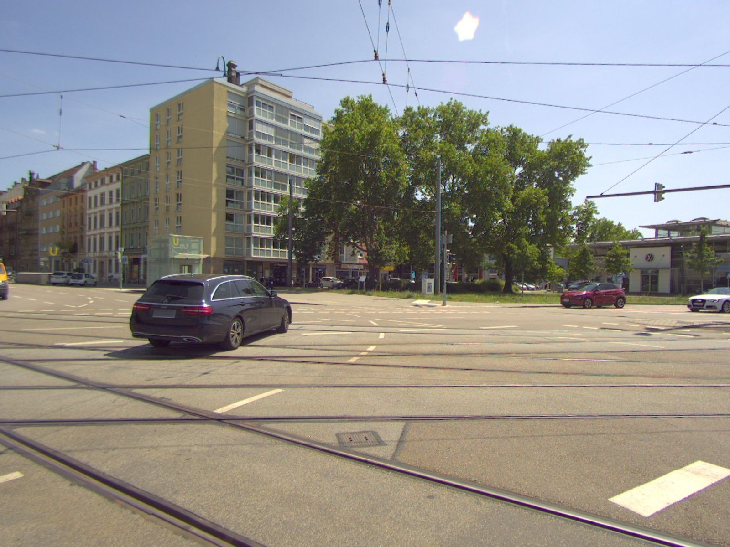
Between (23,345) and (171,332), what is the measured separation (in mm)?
3358

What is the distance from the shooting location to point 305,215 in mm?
46107

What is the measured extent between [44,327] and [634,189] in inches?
991

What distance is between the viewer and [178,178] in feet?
179

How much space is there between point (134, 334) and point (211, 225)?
4549 cm

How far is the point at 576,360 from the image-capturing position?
8.15 meters

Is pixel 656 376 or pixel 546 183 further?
pixel 546 183

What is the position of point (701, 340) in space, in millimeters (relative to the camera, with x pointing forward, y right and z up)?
(11227, 8334, -1604)

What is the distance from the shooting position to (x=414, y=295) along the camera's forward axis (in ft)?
103

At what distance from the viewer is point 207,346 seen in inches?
329

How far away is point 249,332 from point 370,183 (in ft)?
117

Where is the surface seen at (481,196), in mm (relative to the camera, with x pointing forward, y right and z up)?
(43562, 11176, 7181)

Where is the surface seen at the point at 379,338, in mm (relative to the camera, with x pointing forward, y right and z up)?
(10326, 335, -1436)

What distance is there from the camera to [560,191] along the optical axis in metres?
51.3

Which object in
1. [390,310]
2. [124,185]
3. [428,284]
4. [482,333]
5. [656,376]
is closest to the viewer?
[656,376]

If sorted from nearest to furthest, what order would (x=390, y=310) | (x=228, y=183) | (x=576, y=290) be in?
1. (x=390, y=310)
2. (x=576, y=290)
3. (x=228, y=183)

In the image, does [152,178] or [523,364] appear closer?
[523,364]

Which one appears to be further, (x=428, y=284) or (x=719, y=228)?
(x=719, y=228)

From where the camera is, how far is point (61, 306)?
1686 centimetres

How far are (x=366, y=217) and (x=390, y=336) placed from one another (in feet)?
131

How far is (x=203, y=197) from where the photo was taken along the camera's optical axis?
51.1m

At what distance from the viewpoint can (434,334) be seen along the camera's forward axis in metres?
11.1

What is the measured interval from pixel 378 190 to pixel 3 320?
35.6 metres
